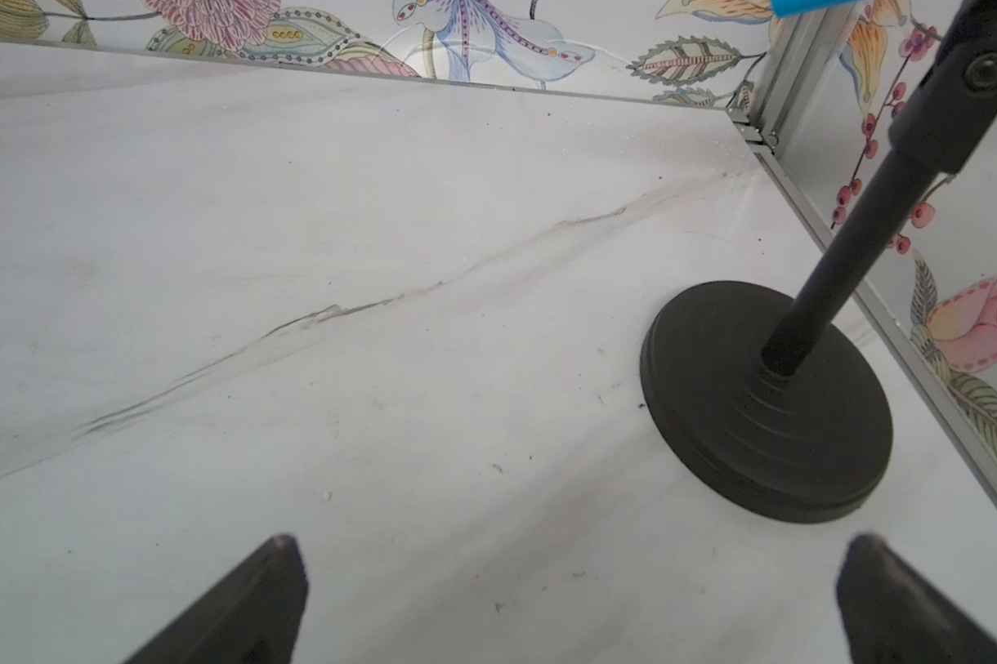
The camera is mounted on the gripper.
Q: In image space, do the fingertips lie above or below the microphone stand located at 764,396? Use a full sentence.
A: The fingertips appear below the microphone stand located at 764,396 in the camera image.
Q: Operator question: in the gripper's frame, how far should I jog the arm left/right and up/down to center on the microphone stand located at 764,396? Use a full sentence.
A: To center the microphone stand located at 764,396 on the tool axis, the gripper moves 8 centimetres right and 7 centimetres down.
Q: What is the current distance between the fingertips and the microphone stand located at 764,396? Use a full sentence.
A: Distance from the claw tips to the microphone stand located at 764,396 is estimated at 17 centimetres.
